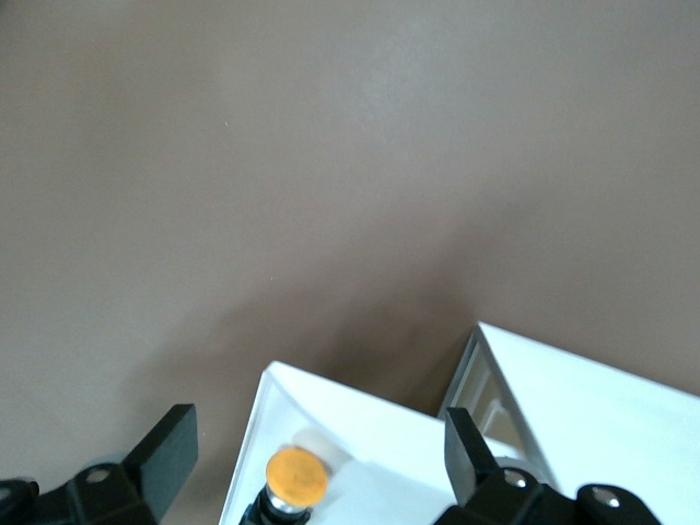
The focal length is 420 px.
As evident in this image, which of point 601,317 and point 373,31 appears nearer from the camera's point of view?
point 373,31

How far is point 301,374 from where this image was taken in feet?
0.953

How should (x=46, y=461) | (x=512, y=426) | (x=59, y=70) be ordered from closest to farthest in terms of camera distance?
(x=512, y=426) → (x=59, y=70) → (x=46, y=461)

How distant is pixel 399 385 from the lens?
481mm

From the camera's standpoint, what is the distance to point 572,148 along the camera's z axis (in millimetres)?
409

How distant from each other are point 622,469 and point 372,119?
34.7 cm

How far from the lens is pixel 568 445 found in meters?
0.263

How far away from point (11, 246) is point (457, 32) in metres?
0.536

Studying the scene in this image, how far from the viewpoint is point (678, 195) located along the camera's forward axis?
1.347 feet

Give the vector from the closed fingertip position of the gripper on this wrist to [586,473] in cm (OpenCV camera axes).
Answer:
(14.5, 6.0, 7.6)

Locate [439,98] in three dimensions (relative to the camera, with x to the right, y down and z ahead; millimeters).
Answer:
(84, -161, 410)

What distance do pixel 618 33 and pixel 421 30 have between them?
17.9 cm

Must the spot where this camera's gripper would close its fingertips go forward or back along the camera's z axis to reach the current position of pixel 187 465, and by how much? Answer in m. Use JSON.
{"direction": "back", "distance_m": 0.023}

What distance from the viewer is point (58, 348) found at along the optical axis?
505 millimetres

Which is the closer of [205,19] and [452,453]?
[452,453]

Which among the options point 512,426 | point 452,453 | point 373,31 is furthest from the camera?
point 373,31

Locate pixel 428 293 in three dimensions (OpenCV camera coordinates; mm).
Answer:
(81, 32, 454)

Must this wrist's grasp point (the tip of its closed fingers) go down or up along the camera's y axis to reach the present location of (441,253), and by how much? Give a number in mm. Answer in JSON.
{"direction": "up", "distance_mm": 71}

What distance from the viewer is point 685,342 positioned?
0.442 meters

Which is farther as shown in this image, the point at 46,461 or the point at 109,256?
the point at 46,461

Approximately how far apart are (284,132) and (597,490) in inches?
15.75

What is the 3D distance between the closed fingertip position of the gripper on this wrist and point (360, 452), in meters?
0.126

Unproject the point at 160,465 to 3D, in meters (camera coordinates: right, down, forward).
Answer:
(-0.056, 0.058, 0.121)

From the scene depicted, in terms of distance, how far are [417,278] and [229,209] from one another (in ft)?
0.701

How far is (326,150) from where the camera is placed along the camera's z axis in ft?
1.409

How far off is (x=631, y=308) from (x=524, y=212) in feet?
0.508

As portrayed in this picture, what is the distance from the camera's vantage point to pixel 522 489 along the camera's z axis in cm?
10.0
